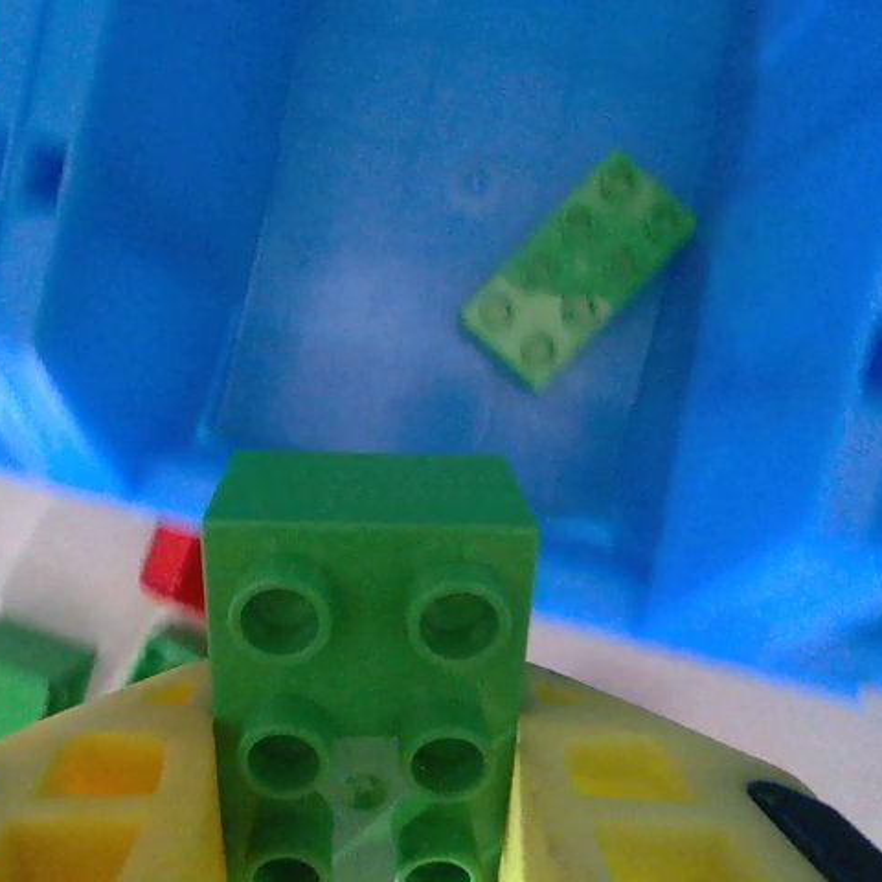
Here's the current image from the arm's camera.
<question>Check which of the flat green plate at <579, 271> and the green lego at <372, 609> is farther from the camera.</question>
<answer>the flat green plate</answer>
